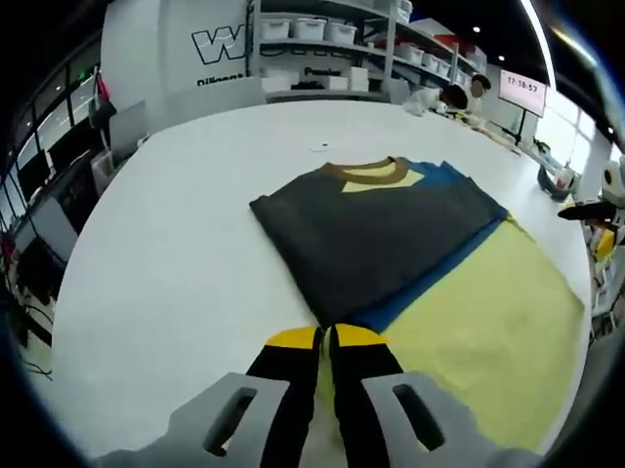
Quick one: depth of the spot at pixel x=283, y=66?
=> The distance between the camera and the spot at pixel x=283, y=66 comes out to 184.4 centimetres.
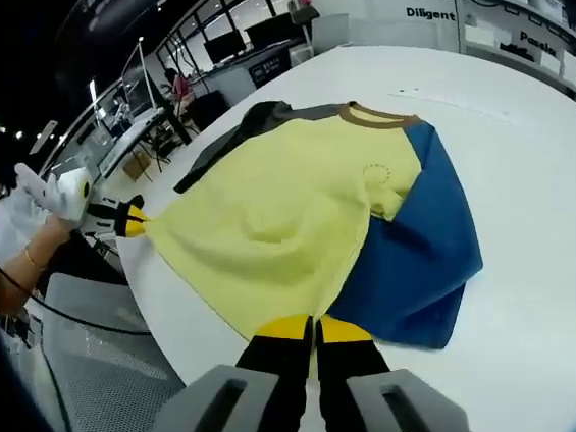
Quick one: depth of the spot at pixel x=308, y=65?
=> The distance between the camera and the spot at pixel x=308, y=65 comes out to 67.5 centimetres.
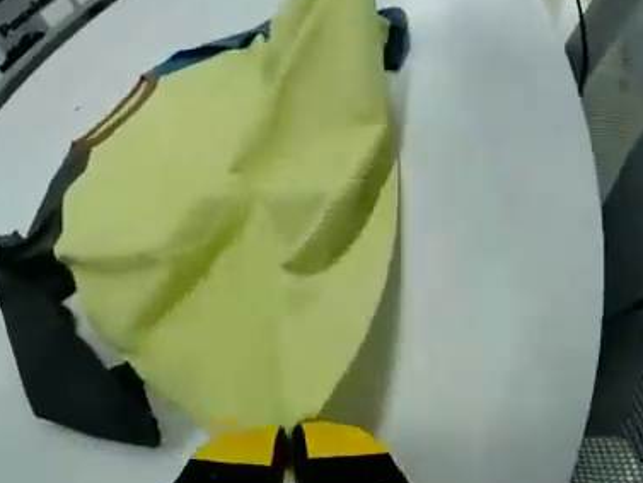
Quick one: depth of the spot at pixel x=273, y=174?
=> The distance between the camera and the spot at pixel x=273, y=174 comes out to 21.2 centimetres.
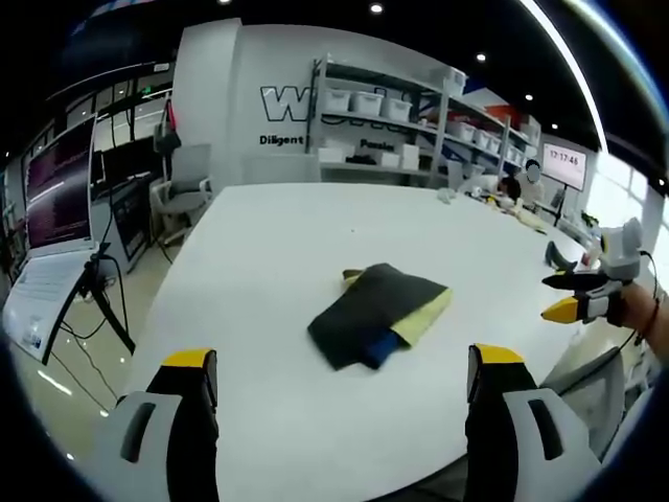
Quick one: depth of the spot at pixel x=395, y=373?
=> The distance between the camera and the spot at pixel x=395, y=373 comes out to 26.5 centimetres.
